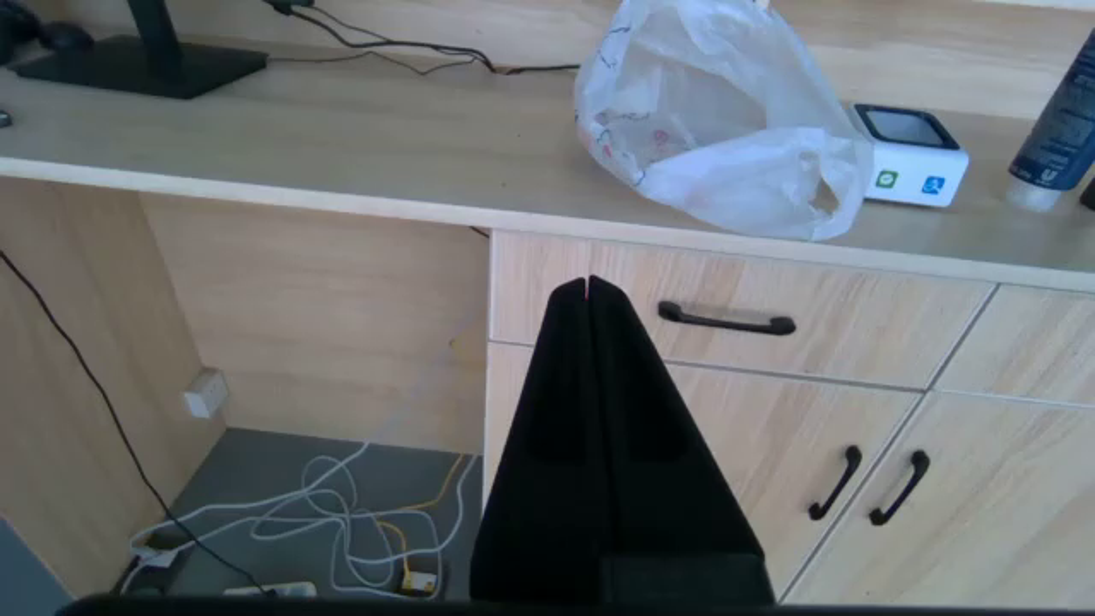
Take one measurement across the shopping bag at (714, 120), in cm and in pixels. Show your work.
Physical span ≈ 26.5 cm
Opposite edges: (575, 120), (851, 120)
Span in the image = 851 − 575 = 276 px
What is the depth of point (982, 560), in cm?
75.3
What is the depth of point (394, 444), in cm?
151.1
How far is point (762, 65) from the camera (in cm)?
62.0
